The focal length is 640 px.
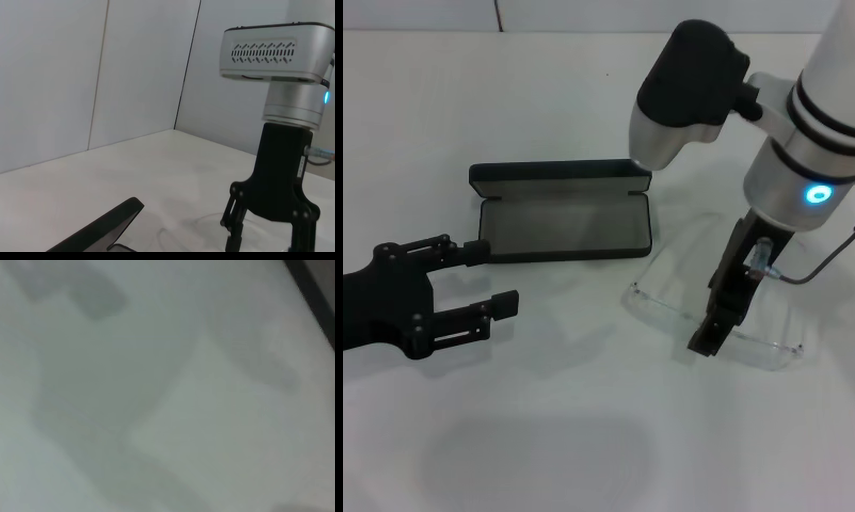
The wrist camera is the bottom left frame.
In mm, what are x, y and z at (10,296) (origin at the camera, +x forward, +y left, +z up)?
(272, 66, 38)

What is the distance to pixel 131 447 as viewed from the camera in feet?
0.83

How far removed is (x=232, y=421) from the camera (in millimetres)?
254

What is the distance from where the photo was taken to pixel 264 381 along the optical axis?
258 mm

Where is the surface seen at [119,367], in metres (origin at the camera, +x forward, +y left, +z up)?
(0.262, 0.020, 0.007)

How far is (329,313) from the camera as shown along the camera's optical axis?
0.27 metres

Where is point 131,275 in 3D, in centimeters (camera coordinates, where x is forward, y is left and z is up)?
(27.2, 1.5, 4.6)

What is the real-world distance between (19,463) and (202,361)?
8.4cm

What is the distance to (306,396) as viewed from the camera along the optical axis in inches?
10.07

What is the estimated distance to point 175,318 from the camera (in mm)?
266

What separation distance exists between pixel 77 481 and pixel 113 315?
0.230 ft

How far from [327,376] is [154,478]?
78mm

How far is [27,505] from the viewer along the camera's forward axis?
9.75 inches

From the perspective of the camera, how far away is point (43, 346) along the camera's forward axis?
26.5 cm

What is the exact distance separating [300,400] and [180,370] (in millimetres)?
48

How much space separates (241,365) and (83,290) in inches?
2.87

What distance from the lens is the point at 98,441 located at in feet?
0.83

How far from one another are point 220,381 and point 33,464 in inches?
3.23
